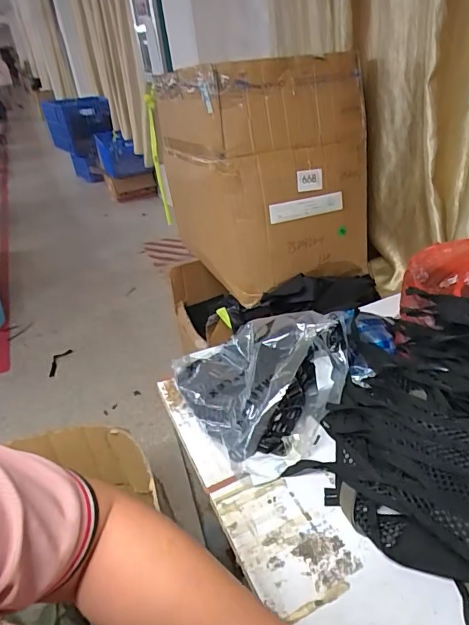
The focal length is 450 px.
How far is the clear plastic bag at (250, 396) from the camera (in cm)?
70.9
